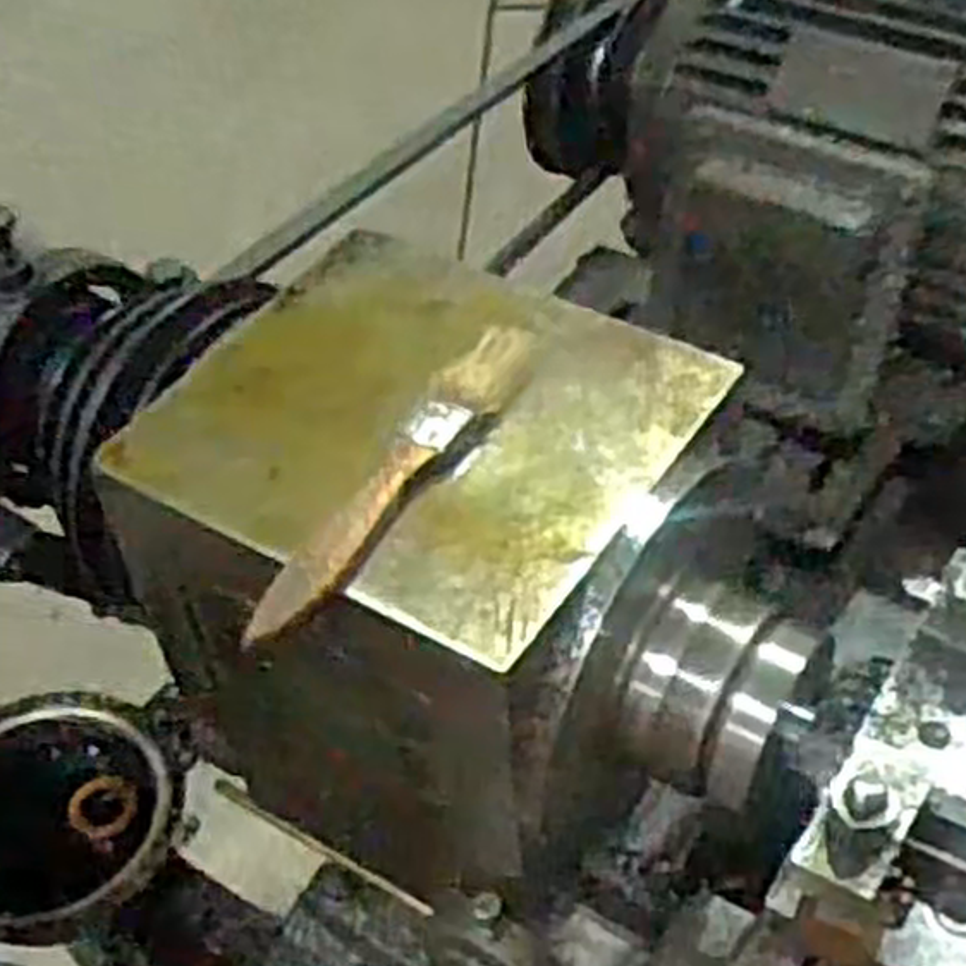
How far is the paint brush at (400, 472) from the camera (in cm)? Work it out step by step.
Opposite edges: (521, 328), (269, 643)
True span parallel to the image plane ~ 13.0 cm
Span in pixels = sqrt((521 - 269)**2 + (643 - 328)**2) = 403 px
Focal length ~ 1360 px
Depth = focal length * true span / span in pixels = 1360 * 13.0 / 403 = 43.9 cm
